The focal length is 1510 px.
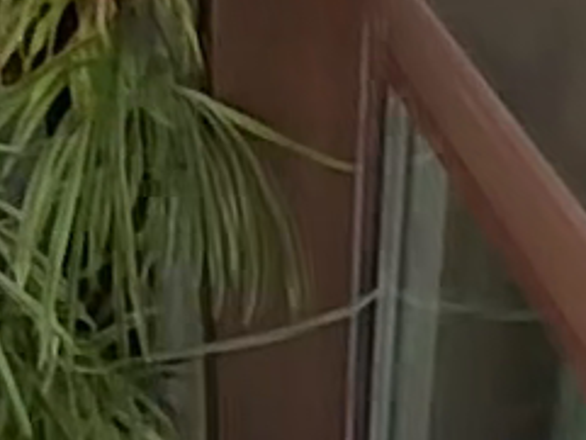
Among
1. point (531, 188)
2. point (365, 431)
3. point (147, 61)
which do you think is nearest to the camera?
point (531, 188)

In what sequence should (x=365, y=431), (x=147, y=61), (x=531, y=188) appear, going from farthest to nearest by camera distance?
(x=365, y=431) → (x=147, y=61) → (x=531, y=188)

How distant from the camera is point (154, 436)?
3.709 feet

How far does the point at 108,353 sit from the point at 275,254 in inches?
5.87

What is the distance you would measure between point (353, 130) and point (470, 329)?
18.8cm

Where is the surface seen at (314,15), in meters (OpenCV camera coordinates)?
(0.015, -0.146, 1.095)

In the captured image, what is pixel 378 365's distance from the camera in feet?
3.92

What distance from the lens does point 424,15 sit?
34.70 inches

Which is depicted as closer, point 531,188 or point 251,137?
point 531,188

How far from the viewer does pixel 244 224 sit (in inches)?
44.01

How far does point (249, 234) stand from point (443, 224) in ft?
0.48

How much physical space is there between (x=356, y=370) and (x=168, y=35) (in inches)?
12.05

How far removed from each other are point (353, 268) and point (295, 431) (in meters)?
0.19

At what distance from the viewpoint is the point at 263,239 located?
3.660 feet

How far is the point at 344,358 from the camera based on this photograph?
1251 mm

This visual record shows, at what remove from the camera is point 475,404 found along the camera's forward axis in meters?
1.25

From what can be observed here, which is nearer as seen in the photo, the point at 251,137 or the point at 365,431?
the point at 251,137

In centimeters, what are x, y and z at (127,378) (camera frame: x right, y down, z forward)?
(-12.5, 12.1, 114.5)

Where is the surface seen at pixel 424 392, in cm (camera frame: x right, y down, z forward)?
(10.1, 13.4, 119.5)

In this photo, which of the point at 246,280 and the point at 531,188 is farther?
the point at 246,280

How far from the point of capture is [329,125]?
44.55 inches

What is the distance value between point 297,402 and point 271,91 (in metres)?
0.29

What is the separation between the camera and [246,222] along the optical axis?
1.12 metres
